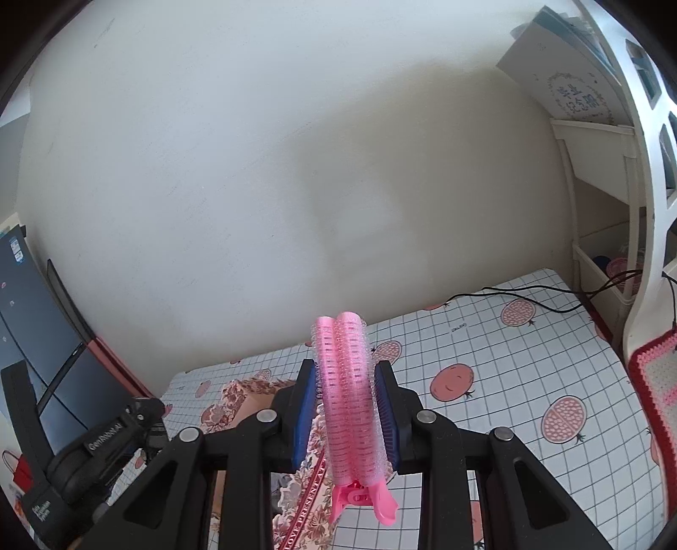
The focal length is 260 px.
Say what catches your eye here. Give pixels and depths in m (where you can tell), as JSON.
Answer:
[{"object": "crocheted mat", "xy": [656, 381]}, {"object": "floral-edged box", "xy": [241, 396], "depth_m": 0.432}, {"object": "dark monitor", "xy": [70, 303]}, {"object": "black cable", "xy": [535, 302]}, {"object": "pink hair roller clip", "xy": [349, 402], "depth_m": 0.110}, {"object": "gridded tablecloth", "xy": [508, 364], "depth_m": 0.323}]

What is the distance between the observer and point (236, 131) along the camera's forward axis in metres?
0.415

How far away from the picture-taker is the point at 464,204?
0.431 meters

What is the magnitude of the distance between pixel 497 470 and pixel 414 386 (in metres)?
0.354

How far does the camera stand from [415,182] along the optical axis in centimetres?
42.7

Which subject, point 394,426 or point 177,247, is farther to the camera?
point 177,247

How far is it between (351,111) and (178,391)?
3.168 feet

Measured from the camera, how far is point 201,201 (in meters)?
0.518

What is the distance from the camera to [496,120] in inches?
12.63

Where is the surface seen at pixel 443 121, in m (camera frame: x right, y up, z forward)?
(0.175, 0.308, 0.350)

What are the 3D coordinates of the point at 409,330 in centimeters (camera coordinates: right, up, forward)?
(13.0, -6.0, 49.6)

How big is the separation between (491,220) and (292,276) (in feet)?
1.469

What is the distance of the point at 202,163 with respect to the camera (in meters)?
0.461

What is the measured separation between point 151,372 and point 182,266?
958 mm

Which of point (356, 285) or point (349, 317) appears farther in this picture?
point (356, 285)

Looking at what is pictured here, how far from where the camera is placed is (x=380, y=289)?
56.9cm

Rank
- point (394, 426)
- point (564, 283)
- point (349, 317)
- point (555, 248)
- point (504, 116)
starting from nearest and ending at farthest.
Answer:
point (394, 426)
point (349, 317)
point (504, 116)
point (564, 283)
point (555, 248)

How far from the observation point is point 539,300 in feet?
1.220
